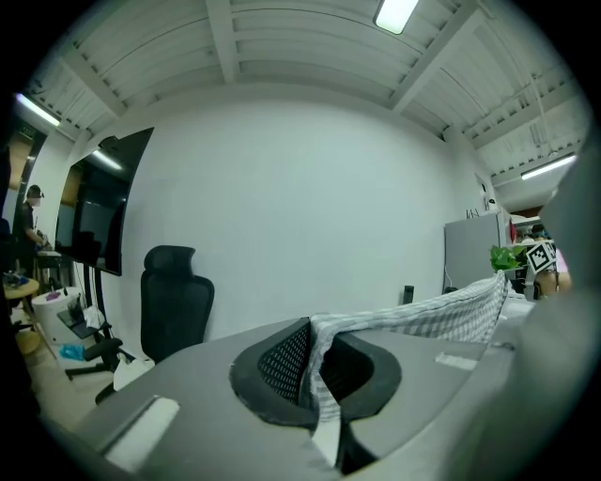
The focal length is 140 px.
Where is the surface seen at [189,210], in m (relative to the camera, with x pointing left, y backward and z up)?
(0.711, -0.737, 0.195)

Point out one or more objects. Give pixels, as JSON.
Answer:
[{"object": "cloth", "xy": [423, 316]}]

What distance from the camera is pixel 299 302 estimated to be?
778 mm

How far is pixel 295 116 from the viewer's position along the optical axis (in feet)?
2.873

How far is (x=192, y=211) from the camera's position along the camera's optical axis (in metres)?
0.739

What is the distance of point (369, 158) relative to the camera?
917mm

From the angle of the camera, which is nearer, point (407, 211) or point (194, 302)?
point (194, 302)

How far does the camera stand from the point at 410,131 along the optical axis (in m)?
1.031

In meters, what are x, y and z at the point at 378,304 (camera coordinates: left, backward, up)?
(-0.511, -0.836, -0.423)

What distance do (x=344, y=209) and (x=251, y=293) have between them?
753mm

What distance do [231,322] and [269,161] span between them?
102.9cm

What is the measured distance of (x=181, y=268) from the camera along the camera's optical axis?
0.583 meters

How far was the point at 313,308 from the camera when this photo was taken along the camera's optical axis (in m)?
0.785

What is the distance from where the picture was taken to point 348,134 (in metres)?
0.916

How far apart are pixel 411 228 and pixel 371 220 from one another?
0.377 m

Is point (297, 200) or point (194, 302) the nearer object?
point (194, 302)

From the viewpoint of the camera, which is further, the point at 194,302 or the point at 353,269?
the point at 353,269

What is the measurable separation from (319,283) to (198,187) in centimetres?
97.0
